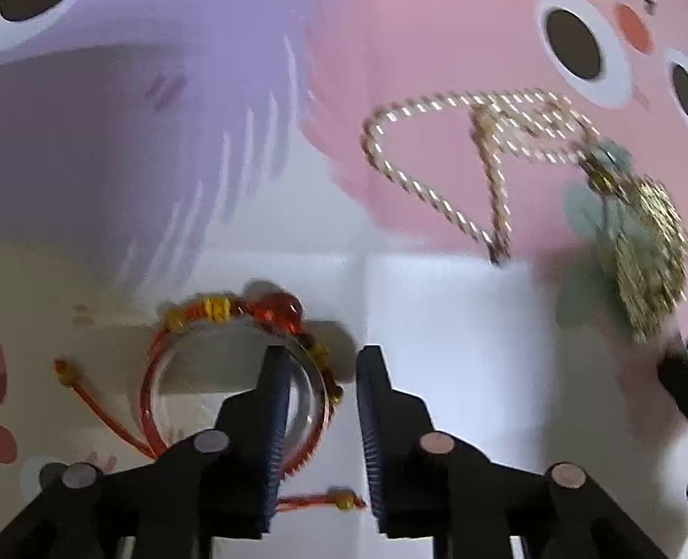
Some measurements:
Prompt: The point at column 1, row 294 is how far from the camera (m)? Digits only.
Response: 0.110

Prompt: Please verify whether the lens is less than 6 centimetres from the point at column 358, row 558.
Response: Nope

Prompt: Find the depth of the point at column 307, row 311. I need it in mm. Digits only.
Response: 134

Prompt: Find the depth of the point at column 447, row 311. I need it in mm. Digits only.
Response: 145

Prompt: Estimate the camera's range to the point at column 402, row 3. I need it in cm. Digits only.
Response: 14.6

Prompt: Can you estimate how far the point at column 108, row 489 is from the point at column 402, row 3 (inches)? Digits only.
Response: 7.2

